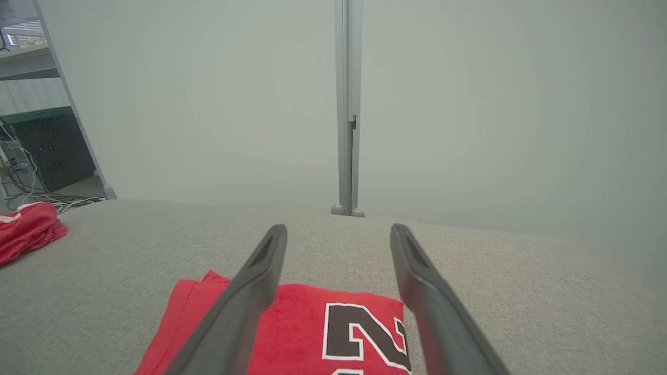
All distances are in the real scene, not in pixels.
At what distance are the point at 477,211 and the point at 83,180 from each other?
2586 mm

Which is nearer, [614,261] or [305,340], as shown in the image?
[305,340]

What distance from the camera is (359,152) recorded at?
0.698m

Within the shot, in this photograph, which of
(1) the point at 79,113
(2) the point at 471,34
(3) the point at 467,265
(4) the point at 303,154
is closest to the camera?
(3) the point at 467,265

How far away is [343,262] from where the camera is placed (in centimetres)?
32.3

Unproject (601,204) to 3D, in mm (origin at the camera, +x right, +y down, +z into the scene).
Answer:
(646, -11, 589)

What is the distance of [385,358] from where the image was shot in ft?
0.570

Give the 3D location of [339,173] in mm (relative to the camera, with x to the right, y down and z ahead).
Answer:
(20, -104, 753)

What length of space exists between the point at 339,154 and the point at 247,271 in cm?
67.1

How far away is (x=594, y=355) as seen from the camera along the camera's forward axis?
20.6 cm

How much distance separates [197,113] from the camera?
2.557 ft

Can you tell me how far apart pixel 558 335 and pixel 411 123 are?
0.519 m

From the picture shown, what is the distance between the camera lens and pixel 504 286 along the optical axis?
0.283 metres

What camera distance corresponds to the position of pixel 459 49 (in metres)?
0.540

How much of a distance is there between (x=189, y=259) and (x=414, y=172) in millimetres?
555

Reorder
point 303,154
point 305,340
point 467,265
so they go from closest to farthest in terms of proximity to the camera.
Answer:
point 305,340, point 467,265, point 303,154

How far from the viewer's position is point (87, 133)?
0.925 m

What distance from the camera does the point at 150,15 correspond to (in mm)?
681

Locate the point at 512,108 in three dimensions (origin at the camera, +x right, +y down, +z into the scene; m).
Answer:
(0.399, -0.224, 0.558)

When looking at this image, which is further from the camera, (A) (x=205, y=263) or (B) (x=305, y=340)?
(A) (x=205, y=263)

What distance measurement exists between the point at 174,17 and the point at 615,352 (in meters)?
1.033

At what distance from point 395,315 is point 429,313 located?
0.148 m

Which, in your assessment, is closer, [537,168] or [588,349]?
[588,349]
